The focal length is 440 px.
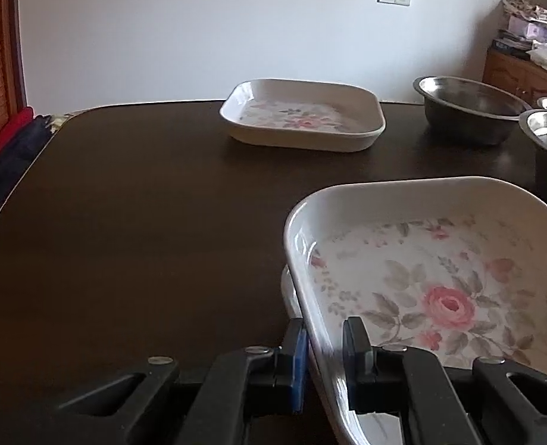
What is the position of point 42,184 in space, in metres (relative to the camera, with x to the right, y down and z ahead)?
(-0.188, -0.030, 0.323)

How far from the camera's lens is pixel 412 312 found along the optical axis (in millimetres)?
185

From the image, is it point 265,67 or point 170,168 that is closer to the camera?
point 170,168

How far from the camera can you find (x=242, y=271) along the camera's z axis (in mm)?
247

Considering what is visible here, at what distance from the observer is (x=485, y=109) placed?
0.45 meters

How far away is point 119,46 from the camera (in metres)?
1.95

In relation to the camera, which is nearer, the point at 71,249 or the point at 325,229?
the point at 325,229

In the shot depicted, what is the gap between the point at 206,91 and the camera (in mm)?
2133

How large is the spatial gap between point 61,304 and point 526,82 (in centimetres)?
217.9

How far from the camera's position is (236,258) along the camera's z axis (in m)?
0.26

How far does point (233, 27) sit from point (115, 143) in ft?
5.91

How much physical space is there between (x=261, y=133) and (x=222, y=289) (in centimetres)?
17.6

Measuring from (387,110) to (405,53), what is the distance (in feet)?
6.14

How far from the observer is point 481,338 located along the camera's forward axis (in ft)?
0.57

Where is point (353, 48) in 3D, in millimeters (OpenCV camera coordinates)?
(382, -873, 2073)

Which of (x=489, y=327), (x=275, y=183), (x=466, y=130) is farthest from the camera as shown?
(x=466, y=130)

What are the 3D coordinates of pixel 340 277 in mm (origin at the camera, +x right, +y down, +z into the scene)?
(30, 25, 199)

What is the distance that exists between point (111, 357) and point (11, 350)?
0.06 metres

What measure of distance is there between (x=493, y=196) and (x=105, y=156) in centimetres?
30.3

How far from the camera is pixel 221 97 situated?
215.9cm

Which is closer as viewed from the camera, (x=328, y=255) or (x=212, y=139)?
(x=328, y=255)

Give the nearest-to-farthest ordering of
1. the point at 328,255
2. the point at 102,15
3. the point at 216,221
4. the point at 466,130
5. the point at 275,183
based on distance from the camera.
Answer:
the point at 328,255 → the point at 216,221 → the point at 275,183 → the point at 466,130 → the point at 102,15

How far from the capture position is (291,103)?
1.547ft
